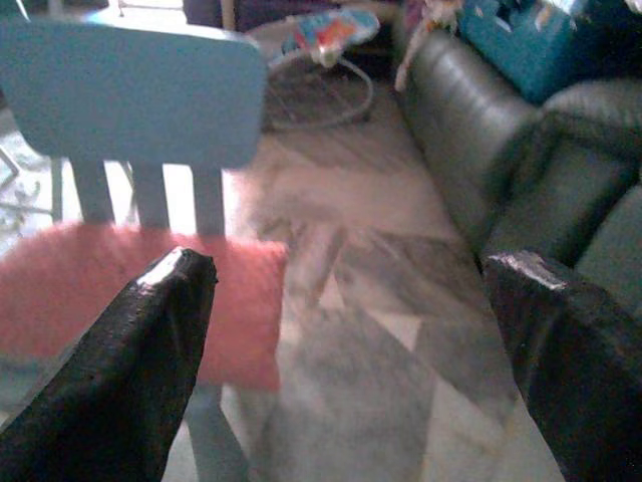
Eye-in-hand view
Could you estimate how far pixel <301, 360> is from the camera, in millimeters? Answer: approx. 855mm
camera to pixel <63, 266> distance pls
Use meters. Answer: approx. 0.532m
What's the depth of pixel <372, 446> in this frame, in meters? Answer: approx. 0.746m
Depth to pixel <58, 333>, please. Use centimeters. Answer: approx. 48.4cm
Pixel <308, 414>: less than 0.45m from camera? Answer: no
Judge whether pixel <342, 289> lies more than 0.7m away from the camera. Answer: yes
